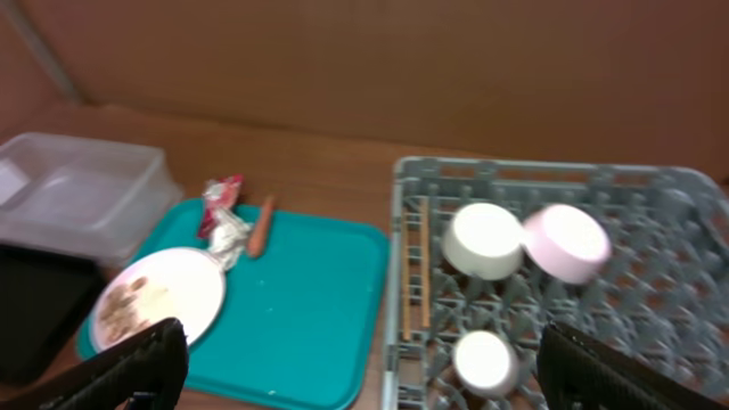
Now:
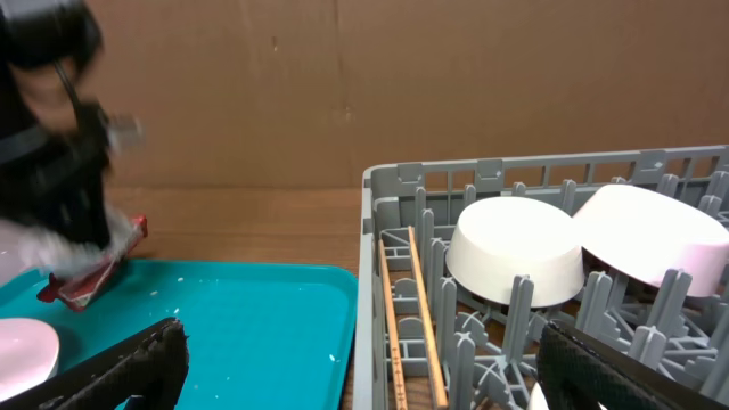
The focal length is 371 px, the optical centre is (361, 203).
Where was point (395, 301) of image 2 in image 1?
[409, 257]
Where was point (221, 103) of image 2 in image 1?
[282, 67]
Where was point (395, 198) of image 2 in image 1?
[418, 179]
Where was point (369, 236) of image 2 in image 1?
[398, 233]
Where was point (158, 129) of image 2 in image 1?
[229, 80]
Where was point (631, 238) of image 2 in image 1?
[549, 249]
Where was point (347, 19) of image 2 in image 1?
[394, 17]
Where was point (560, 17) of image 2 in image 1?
[573, 38]
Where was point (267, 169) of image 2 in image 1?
[317, 120]
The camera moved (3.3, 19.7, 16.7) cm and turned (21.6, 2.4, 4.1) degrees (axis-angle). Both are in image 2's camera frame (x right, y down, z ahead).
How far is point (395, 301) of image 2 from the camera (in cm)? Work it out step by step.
Match in image 1: (409, 257)
Lens distortion: small
Without the rotation = (409, 257) rotated by (-21.6, -2.4, -4.1) degrees = (408, 412)
Disparity in y = 412 - 301 = 111 px
Pixels from centre = 412 - 203 = 209 px
Depth = (focal length · move down - pixels from centre · move ahead) / disparity = (371 · 19.7 - 209 · 16.7) / 111 = (7308.7 - 3490.3) / 111 = 3818.4 / 111 = 34.4 cm
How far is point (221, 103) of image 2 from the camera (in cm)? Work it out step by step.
Match in image 1: (282, 67)
Lens distortion: small
Without the rotation = (282, 67) rotated by (-21.6, -2.4, -4.1) degrees = (266, 218)
Disparity in y = 218 - 103 = 115 px
Pixels from centre = 218 - 203 = 15 px
Depth = (focal length · move down - pixels from centre · move ahead) / disparity = (371 · 19.7 - 15 · 16.7) / 115 = (7308.7 - 250.5) / 115 = 7058.2 / 115 = 61.4 cm
